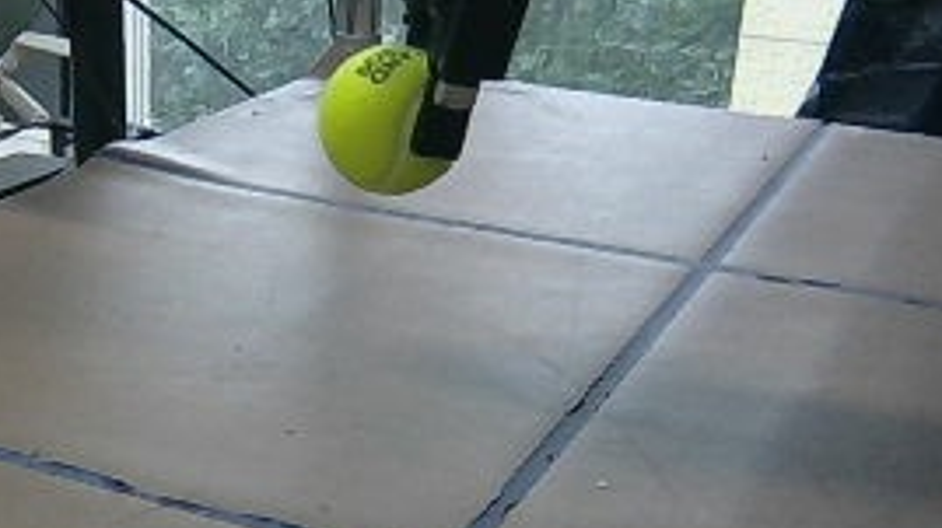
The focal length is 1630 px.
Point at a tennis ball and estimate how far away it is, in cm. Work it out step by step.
Location: (372, 96)
Edge pixels: (364, 49), (394, 193)
Size in the image = √((394 - 364)² + (193 - 49)²) = 147 px
True size ≈ 6.4 cm
Depth = focal length · true size / size in the image = 1630 · 6.4 / 147 = 71.0 cm
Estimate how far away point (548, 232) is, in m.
0.957
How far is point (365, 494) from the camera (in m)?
0.628
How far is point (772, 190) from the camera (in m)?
1.053
